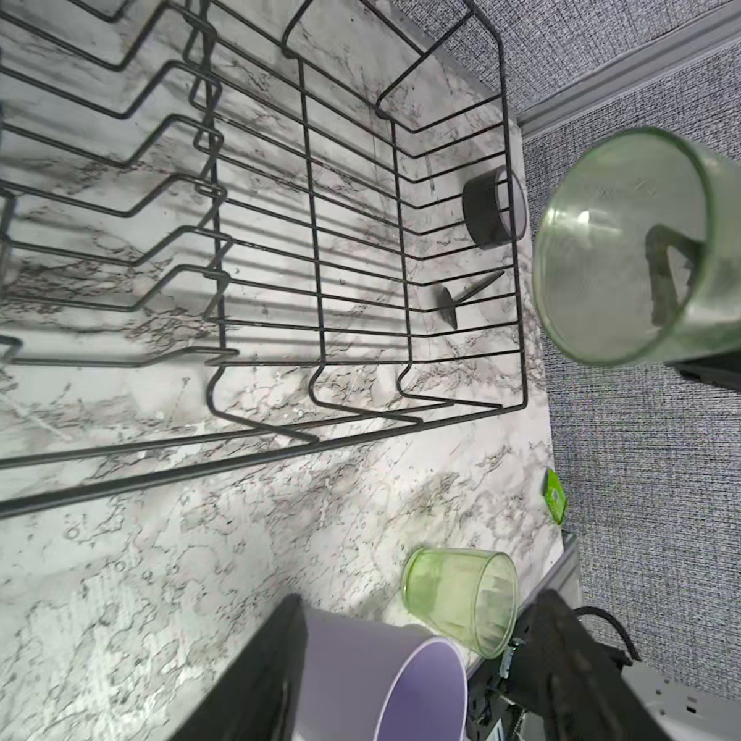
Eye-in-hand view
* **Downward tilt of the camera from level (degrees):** 45
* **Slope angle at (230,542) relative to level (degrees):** 0
